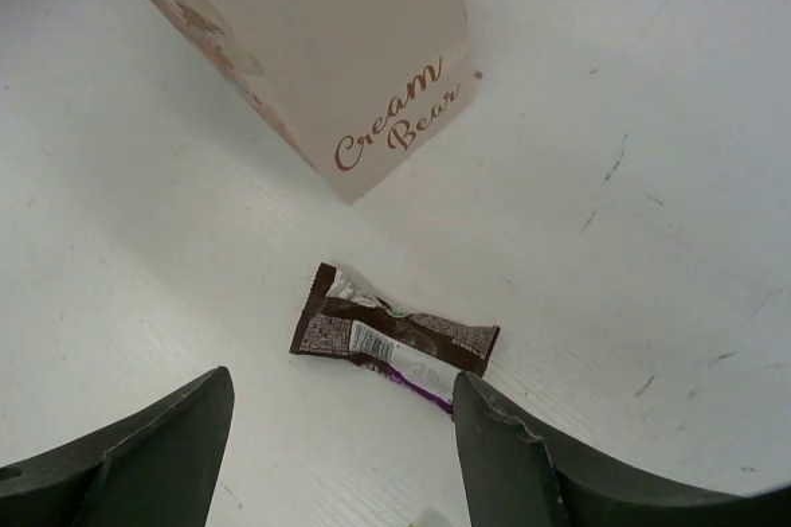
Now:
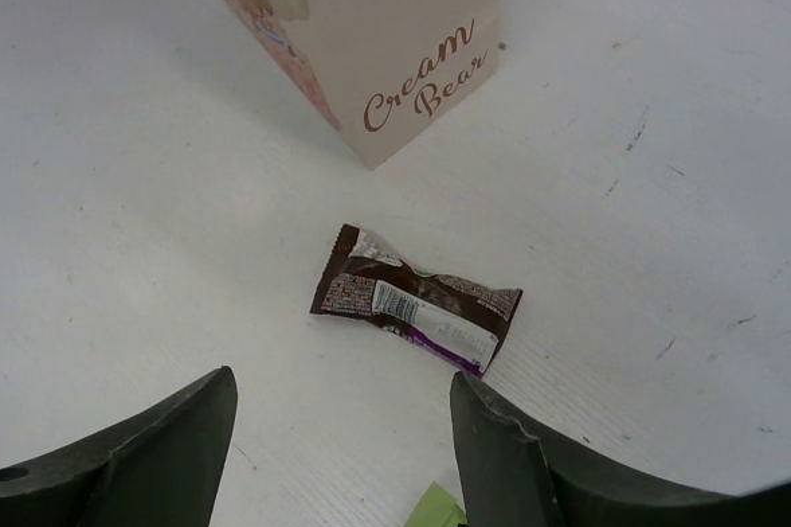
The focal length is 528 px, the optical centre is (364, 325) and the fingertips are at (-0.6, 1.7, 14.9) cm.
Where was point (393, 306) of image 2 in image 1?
[369, 346]
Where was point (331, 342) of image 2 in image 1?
[311, 380]
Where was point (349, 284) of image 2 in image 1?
[326, 325]
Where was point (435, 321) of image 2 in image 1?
[411, 362]
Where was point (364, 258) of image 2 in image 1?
[340, 299]
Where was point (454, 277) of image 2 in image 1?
[430, 316]
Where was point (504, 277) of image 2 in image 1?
[481, 314]
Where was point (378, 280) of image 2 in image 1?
[354, 320]
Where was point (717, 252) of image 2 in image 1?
[698, 284]
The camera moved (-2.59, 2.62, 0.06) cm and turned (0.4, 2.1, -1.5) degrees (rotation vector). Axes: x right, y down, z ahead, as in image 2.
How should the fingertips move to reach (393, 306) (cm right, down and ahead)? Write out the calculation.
Same point in image 1: (369, 346)
Lens distortion: small
With the camera's turn undone = (369, 346) rotated by (-0.4, -2.1, 1.5) degrees = (349, 350)
Shift in x = 349 − 393 = -44 px
Pixels from centre = 349 − 364 = -15 px
Depth = (focal length × move right − pixels from centre × move ahead) / shift = (528 × (-2.59) − (-15) × 0.06) / (-44) = (-1367.52 − (-0.9)) / (-44) = -1366.62 / (-44) = 31.1 cm
Right of the camera = (x − centre x) × depth / focal length = (393 − 364) × 31.1 / 528 = 1.7 cm
Down from the camera = (y − centre y) × depth / focal length = (306 − 325) × 31.1 / 528 = -1.1 cm
Offset = (right, down, depth) − fingertips = (1.7, -1.1, 31.1) − (-0.6, 1.7, 14.9) = (2.3, -2.8, 16.2) cm
Between the fingers? no
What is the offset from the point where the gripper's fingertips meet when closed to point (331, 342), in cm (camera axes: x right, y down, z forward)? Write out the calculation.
Same point in image 1: (311, 380)
Lens distortion: small
With the camera's turn undone = (311, 380) rotated by (-0.4, -2.1, 1.5) degrees = (290, 382)
Shift in x = 290 − 331 = -41 px
Pixels from centre = 290 − 364 = -74 px
Depth = (focal length × move right − pixels from centre × move ahead) / shift = (528 × (-2.59) − (-74) × 0.06) / (-41) = (-1367.52 − (-4.44)) / (-41) = -1363.08 / (-41) = 33.2 cm
Right of the camera = (x − centre x) × depth / focal length = (331 − 364) × 33.2 / 528 = -2.1 cm
Down from the camera = (y − centre y) × depth / focal length = (342 − 325) × 33.2 / 528 = 1.1 cm
Offset = (right, down, depth) − fingertips = (-2.1, 1.1, 33.2) − (-0.6, 1.7, 14.9) = (-1.5, -0.6, 18.3) cm
Between the fingers? no
